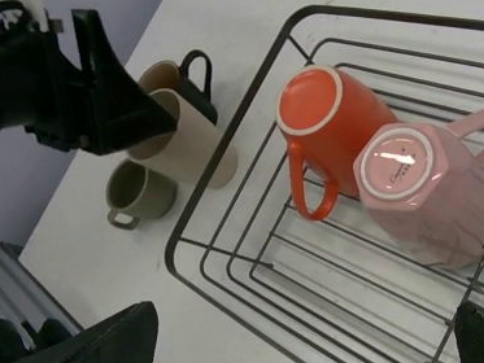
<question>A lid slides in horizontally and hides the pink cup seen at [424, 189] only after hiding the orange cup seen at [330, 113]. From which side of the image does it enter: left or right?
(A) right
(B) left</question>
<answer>B</answer>
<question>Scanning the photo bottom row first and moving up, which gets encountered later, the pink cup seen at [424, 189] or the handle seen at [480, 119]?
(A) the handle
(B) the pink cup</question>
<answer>A</answer>
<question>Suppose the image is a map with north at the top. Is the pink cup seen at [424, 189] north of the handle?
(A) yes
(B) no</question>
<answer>B</answer>
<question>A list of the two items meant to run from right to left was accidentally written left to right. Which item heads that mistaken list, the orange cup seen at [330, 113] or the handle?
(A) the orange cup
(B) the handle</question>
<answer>A</answer>
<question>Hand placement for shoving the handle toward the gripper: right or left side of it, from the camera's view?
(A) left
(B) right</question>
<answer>B</answer>
